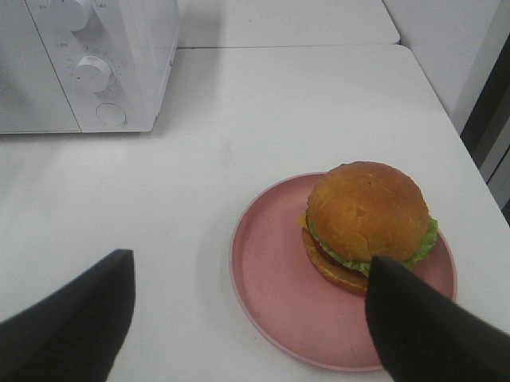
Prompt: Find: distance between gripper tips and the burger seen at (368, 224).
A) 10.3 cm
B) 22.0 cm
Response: B)

